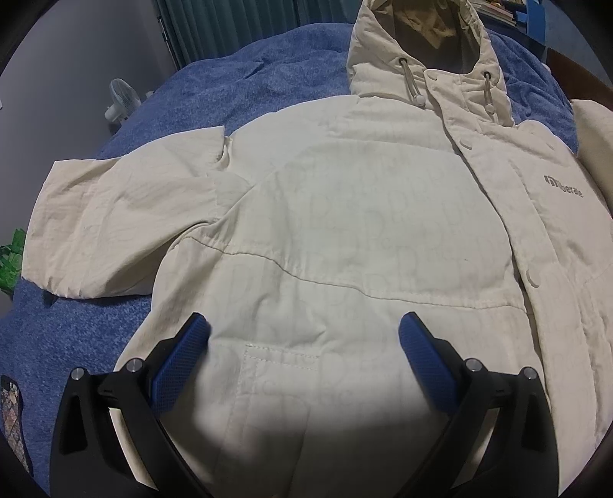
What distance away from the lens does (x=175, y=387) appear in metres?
0.068

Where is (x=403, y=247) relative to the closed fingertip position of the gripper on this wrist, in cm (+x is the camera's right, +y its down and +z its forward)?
(5.9, -3.6, 0.1)

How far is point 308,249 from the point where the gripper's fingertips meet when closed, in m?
0.037

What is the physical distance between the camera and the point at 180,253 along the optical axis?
121mm

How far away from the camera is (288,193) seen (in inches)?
6.48

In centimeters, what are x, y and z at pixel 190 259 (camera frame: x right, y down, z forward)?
(-6.3, 0.6, 11.9)

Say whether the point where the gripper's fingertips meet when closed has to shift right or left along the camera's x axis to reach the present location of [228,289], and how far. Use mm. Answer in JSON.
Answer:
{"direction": "left", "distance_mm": 38}

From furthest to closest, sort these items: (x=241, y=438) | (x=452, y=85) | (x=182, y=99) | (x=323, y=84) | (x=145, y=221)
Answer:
(x=182, y=99)
(x=323, y=84)
(x=452, y=85)
(x=145, y=221)
(x=241, y=438)

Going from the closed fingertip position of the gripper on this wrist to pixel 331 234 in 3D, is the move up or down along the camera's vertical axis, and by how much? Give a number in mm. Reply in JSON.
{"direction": "up", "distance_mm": 44}

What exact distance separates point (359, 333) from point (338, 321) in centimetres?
1.2

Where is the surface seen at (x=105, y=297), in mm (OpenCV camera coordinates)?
(-152, 36, 129)

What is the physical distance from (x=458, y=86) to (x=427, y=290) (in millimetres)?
287

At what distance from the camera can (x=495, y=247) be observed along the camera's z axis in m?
0.119

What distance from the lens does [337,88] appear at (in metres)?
0.346

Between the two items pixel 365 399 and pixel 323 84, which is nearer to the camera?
pixel 365 399

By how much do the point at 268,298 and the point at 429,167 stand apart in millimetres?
162

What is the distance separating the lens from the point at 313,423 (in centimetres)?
7.9

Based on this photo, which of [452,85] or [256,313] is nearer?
[256,313]

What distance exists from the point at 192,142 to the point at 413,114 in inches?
9.60

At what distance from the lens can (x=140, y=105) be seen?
1.700ft

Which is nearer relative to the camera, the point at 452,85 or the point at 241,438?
the point at 241,438

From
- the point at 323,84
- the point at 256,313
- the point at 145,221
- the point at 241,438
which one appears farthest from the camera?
the point at 323,84

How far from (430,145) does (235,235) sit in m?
0.193

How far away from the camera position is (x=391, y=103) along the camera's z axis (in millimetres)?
222

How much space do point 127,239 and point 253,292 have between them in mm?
108

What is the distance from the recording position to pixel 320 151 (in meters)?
0.191

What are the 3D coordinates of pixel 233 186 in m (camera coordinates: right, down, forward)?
(-0.051, -0.045, 0.158)
